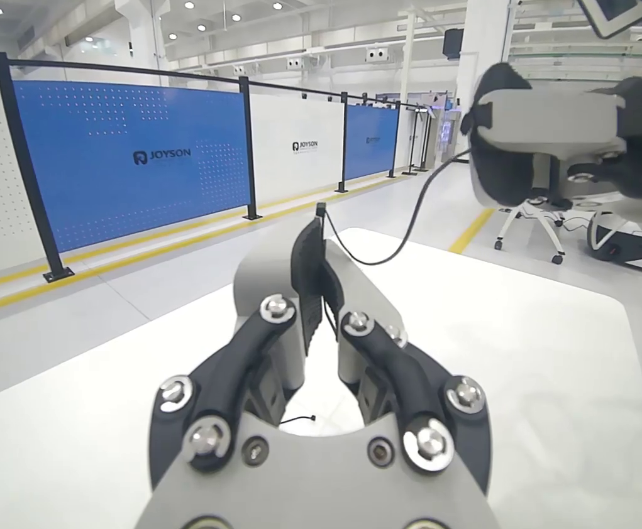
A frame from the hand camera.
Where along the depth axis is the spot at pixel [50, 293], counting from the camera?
158 cm
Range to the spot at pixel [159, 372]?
37 cm
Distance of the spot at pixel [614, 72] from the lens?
393 cm
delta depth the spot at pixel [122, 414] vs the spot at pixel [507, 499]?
6 cm
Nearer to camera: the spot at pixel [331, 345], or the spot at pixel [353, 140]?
The spot at pixel [331, 345]
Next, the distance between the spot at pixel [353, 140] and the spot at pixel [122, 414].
358 cm
